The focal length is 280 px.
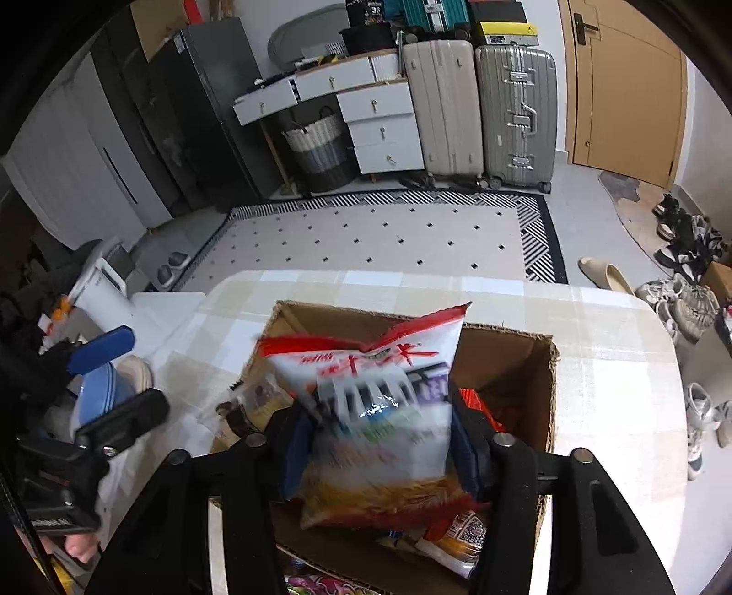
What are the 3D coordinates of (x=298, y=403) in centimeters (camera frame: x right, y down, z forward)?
(-2.5, 2.8, 8.6)

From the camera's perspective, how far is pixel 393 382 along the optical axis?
0.08 meters

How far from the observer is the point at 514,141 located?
1002mm

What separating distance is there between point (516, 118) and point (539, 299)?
1162 mm

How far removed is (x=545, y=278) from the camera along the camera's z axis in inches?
33.01

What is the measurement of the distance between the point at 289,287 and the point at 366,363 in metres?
0.33

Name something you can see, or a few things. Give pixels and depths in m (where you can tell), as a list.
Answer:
- blue bowl [97, 393]
- open cardboard box [512, 362]: 0.166 m
- clear biscuit pack [251, 402]

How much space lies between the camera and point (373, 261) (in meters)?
1.08

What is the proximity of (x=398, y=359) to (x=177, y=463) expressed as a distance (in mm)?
75

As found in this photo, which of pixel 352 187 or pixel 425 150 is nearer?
pixel 425 150

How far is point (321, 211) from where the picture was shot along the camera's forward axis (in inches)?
56.85

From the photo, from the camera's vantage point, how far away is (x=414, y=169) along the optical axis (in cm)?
133.6

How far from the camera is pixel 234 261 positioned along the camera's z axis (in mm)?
1374

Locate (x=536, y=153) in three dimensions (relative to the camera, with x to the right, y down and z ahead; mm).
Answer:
(759, -779, 1008)

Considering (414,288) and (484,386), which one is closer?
(484,386)

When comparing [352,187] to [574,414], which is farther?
[352,187]

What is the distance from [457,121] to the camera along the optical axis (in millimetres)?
1029

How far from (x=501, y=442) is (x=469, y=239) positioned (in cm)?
108.1
